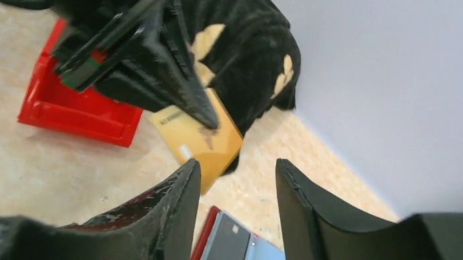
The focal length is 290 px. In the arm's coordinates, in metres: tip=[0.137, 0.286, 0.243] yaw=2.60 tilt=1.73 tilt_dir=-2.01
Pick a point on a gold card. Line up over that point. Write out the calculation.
Gold card: pixel (212, 146)
Spot straight below the gripper: below the image
Error right in the image ≈ 0.001 m
Error up in the image ≈ 0.045 m
Image right, in the arm's axes = (cos(yaw), sin(yaw)) = (cos(2.60), sin(2.60)) = (-0.857, 0.516)
Image up, in the arm's axes = (-sin(yaw), cos(yaw)) = (-0.516, -0.857)
Move = error right × image right + error up × image up = 0.001 × (-0.857, 0.516) + 0.045 × (-0.516, -0.857) = (-0.024, -0.038) m
Goal = tip + move = (0.137, 0.286) + (-0.024, -0.038) = (0.113, 0.248) m
Length of the move = √((-0.024)² + (-0.038)²) = 0.045 m
Lined up to begin with (within 0.02 m)? 0.045 ≥ 0.02, so no
